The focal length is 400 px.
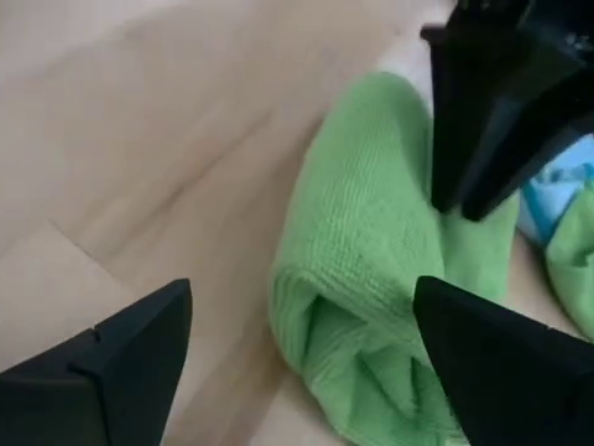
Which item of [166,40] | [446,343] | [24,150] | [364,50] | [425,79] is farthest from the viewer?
[425,79]

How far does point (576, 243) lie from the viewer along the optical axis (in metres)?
0.280

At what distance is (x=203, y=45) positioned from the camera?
0.604ft

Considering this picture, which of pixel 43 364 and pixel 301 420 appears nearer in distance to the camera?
pixel 43 364

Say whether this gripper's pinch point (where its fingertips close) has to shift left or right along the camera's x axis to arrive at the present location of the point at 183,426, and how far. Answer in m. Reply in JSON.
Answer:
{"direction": "left", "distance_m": 0.035}

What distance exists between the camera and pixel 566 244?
0.904 ft

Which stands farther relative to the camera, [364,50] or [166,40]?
[364,50]

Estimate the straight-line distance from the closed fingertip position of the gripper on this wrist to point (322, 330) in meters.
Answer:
0.024

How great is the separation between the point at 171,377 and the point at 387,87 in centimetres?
14.0

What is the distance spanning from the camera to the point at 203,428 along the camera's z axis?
0.385ft

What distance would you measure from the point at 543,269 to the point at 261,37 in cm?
23.8

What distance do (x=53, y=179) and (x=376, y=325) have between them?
0.360 ft

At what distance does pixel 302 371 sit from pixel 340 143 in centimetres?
8.0

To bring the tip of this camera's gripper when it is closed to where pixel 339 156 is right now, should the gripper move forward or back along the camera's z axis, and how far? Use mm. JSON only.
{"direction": "forward", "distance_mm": 31}

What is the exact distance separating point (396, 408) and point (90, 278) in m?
0.113

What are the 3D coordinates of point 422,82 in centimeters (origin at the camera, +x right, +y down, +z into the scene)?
(9.0, -10.2, 29.7)

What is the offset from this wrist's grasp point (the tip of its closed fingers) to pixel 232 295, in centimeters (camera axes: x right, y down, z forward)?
(-2.5, 0.7, 3.2)

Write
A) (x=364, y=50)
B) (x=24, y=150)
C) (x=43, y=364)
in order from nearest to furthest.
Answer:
1. (x=43, y=364)
2. (x=24, y=150)
3. (x=364, y=50)

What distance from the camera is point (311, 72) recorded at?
0.224 m

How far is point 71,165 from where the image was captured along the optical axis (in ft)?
0.414

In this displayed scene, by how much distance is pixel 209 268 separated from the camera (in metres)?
0.140

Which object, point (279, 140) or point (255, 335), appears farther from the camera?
point (279, 140)

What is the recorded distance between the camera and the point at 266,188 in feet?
0.561

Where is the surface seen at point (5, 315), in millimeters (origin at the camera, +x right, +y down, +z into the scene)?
(-78, 25, 100)

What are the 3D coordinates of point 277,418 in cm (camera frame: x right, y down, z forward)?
(-0.7, 6.5, 13.2)

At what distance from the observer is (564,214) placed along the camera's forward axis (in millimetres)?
278

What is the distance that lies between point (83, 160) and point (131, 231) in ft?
0.096
